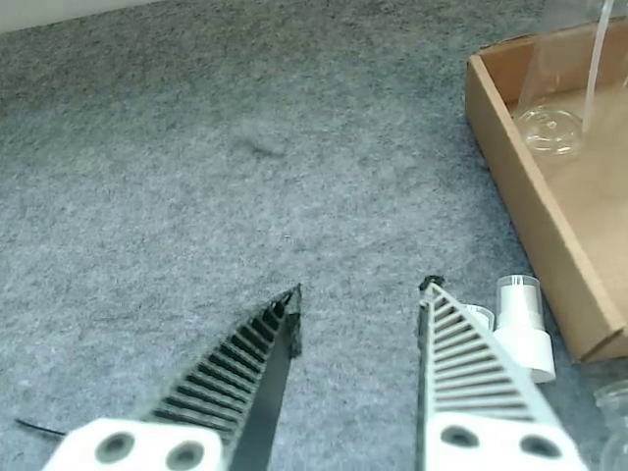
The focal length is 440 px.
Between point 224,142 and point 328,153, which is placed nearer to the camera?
point 328,153

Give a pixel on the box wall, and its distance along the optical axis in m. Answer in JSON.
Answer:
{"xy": [531, 207], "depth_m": 0.189}

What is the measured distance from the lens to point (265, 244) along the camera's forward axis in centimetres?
24.1

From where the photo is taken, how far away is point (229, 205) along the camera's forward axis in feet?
0.851

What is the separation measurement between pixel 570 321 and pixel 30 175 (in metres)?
0.330

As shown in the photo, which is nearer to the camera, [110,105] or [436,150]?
[436,150]

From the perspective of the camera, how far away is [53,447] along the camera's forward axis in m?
0.207

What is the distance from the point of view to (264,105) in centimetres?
29.7

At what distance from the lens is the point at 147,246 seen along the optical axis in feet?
0.839

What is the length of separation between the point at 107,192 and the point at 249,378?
228mm

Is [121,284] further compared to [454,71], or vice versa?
[454,71]

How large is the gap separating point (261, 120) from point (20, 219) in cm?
16.8

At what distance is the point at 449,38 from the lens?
29.6 centimetres

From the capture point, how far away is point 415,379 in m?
0.192

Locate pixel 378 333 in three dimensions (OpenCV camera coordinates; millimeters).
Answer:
(30, 46, 205)

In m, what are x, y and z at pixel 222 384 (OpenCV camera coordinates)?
(-0.019, 0.031, 0.092)

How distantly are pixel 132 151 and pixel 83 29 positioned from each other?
169mm

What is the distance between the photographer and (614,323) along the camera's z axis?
148 millimetres
